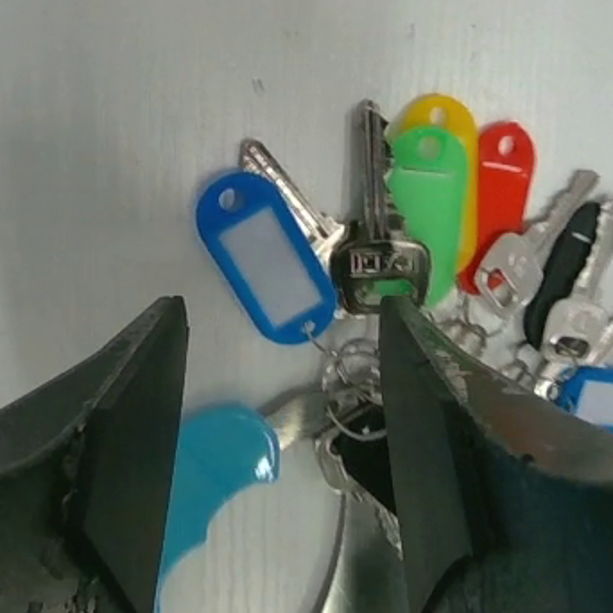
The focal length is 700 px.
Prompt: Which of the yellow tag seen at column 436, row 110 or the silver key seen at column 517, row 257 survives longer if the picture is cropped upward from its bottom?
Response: The yellow tag

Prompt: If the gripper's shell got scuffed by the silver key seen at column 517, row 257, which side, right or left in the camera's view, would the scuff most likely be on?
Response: Right

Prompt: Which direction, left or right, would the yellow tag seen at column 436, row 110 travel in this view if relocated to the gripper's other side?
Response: Left

